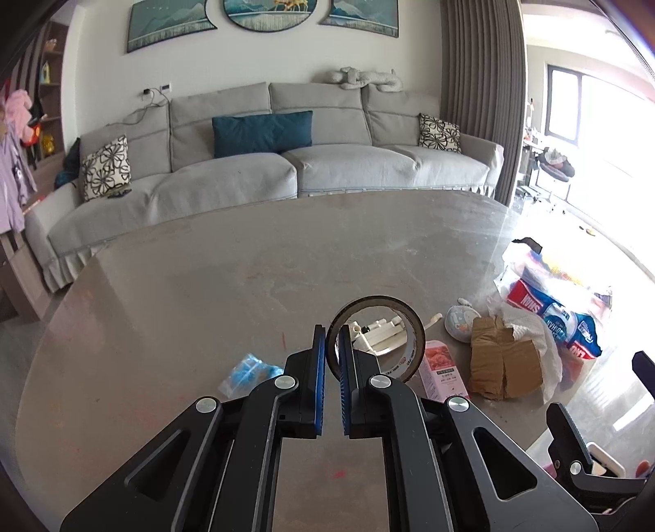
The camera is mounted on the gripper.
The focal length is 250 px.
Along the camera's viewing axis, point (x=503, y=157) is 1.6 m out.
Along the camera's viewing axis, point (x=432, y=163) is 1.4 m out.
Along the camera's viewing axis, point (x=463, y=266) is 0.4 m out.
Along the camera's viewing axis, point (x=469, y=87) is 1.7 m out.
